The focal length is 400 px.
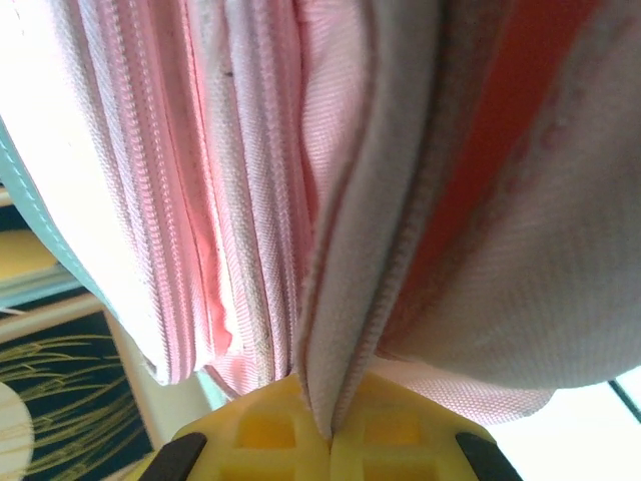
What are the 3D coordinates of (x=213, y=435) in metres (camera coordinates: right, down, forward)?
(-0.017, 0.031, 0.063)

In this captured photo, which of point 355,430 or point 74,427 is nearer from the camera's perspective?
point 355,430

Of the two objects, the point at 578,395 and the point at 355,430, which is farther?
the point at 578,395

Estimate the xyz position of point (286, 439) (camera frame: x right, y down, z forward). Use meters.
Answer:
(-0.006, 0.034, 0.069)

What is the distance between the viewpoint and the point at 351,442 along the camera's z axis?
6.1 centimetres

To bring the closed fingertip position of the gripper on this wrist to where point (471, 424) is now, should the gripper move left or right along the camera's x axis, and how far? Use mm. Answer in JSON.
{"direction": "right", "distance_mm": 23}

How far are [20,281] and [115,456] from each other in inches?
15.31

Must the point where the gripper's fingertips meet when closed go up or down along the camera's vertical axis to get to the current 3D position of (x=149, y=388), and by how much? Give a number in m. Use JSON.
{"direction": "down", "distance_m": 0.249}

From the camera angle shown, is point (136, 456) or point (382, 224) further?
point (136, 456)

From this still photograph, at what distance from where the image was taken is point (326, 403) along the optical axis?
71mm

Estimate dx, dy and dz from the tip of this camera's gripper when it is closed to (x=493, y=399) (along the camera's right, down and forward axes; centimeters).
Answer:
(4.1, 0.4, 0.4)

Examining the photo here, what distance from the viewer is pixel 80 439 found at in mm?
700

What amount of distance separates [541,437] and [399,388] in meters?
0.157

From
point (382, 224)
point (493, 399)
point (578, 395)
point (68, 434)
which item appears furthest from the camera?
point (68, 434)

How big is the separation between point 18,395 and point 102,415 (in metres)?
0.147

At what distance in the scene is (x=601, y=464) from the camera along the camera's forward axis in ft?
0.556

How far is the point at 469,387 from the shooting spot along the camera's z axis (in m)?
0.097

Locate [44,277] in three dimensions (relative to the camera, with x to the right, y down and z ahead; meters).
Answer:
(-0.561, 0.066, 0.797)

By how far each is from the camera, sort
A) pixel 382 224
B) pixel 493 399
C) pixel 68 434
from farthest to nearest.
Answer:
pixel 68 434 > pixel 493 399 > pixel 382 224

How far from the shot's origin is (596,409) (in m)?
0.165

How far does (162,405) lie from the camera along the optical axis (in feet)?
2.519

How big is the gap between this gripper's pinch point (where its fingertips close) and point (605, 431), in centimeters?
14.4

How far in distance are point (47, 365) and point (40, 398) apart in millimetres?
60

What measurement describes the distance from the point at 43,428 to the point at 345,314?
85.7 centimetres

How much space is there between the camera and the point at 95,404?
2.411 ft

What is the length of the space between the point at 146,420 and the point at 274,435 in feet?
2.646

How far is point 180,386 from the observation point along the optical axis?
793mm
